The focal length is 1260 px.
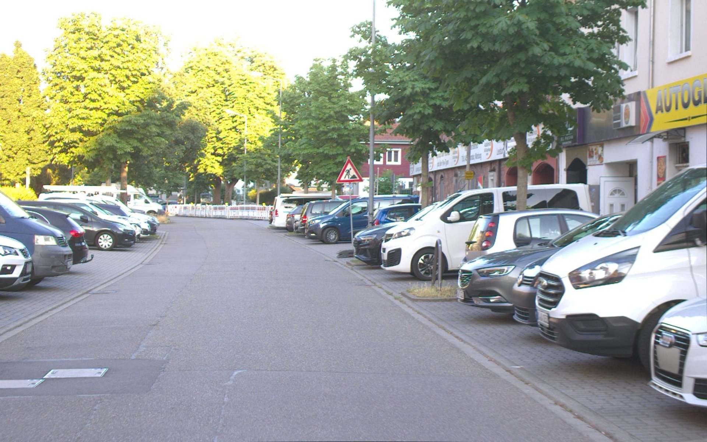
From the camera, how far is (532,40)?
19461 mm

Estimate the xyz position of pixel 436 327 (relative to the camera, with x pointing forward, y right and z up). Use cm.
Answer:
(1744, 118, -153)

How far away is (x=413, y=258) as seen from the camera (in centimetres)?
2621

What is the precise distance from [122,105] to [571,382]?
1656 inches

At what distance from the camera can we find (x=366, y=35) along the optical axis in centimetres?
3556

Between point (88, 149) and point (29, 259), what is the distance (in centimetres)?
3328

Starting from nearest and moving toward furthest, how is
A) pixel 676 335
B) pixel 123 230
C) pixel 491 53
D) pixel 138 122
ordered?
pixel 676 335 < pixel 491 53 < pixel 123 230 < pixel 138 122

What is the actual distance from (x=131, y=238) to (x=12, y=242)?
20362mm

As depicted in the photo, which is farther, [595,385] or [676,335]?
[595,385]

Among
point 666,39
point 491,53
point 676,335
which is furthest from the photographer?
point 666,39

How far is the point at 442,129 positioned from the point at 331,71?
2790 cm

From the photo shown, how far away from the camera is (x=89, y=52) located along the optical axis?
5249cm

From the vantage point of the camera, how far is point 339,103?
196 ft

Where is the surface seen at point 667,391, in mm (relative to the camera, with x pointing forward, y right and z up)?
(9357, 2345, -1288)

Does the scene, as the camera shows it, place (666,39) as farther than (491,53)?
Yes

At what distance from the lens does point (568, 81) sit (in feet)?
65.5

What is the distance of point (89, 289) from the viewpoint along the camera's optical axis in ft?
79.9

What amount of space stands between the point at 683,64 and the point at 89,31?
31436mm

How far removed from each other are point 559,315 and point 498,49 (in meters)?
9.26

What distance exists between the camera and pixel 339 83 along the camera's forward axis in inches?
2333

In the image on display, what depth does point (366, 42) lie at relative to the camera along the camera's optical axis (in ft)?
118

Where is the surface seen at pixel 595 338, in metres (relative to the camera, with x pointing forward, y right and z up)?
(11.17, 2.17, -1.07)
